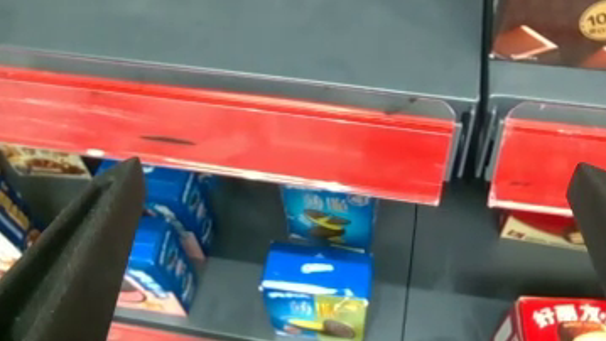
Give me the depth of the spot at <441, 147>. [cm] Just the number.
25.7
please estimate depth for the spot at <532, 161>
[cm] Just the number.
25.6
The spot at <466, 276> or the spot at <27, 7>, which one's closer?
spot at <27, 7>
